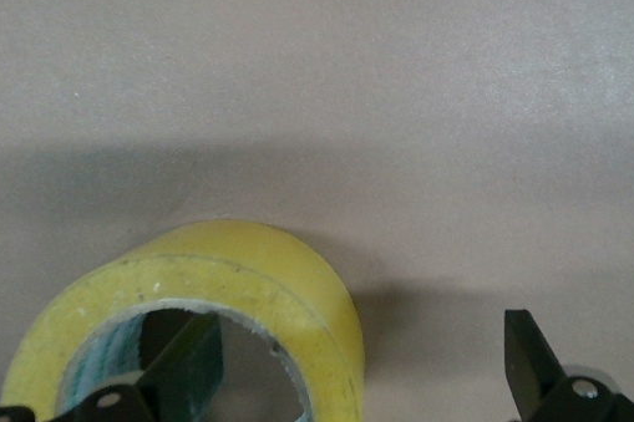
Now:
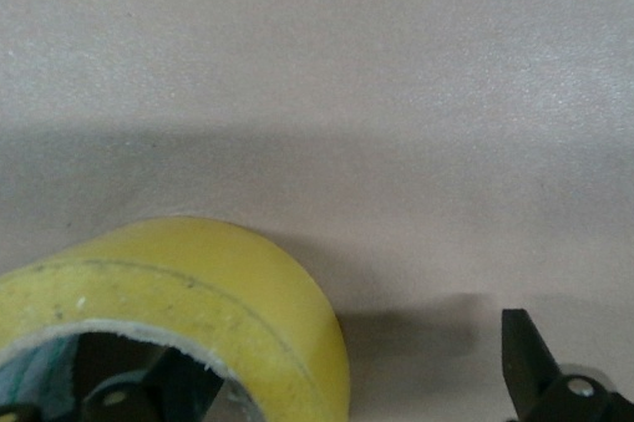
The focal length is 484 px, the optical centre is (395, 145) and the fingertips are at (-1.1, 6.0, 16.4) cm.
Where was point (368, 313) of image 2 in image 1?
[376, 291]
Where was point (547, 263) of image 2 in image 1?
[522, 243]
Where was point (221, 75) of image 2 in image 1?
[245, 102]
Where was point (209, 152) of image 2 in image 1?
[239, 165]
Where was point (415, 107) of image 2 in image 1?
[406, 120]
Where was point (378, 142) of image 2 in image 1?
[376, 150]
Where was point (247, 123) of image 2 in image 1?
[269, 141]
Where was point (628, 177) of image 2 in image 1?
[586, 168]
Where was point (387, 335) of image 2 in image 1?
[392, 308]
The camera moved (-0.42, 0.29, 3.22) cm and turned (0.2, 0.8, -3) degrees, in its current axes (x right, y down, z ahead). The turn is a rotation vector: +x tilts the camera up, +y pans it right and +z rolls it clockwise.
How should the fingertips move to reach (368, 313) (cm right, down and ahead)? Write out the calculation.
In image 1: (376, 291)
Lens distortion: small
With the camera's turn undone = (376, 291) rotated by (-0.2, -0.8, 3) degrees = (362, 292)
Shift in y = 292 - 313 = -21 px
Pixels from centre = 292 - 145 = 147 px
Depth = (focal length × move down - pixels from centre × move ahead) / shift = (484 × 0.29 - 147 × 3.22) / (-21) = (140.36 - 473.34) / (-21) = -332.98 / (-21) = 15.9 cm
Right of the camera = (x - centre x) × depth / focal length = (368 - 395) × 15.9 / 484 = -0.9 cm
Down from the camera = (y - centre y) × depth / focal length = (313 - 145) × 15.9 / 484 = 5.5 cm
From the fingertips = (right, down, depth) - fingertips = (-0.9, 5.5, 15.9) - (-1.1, 6.0, 16.4) = (0.2, -0.5, -0.5) cm
Is that point where the fingertips would close? yes
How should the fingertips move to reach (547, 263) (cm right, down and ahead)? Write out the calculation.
In image 1: (522, 243)
Lens distortion: small
With the camera's turn undone = (522, 243) rotated by (-0.2, -0.8, 3) degrees = (510, 251)
Shift in x = 510 - 547 = -37 px
Pixels from centre = 510 - 395 = 115 px
Depth = (focal length × move right - pixels from centre × move ahead) / shift = (484 × (-0.42) - 115 × 3.22) / (-37) = (-203.28 - 370.3) / (-37) = -573.58 / (-37) = 15.5 cm
Right of the camera = (x - centre x) × depth / focal length = (547 - 395) × 15.5 / 484 = 4.9 cm
Down from the camera = (y - centre y) × depth / focal length = (263 - 145) × 15.5 / 484 = 3.8 cm
From the fingertips = (right, down, depth) - fingertips = (4.9, 3.8, 15.5) - (-1.1, 6.0, 16.4) = (6.0, -2.2, -0.9) cm
Is that point where the fingertips would close? no
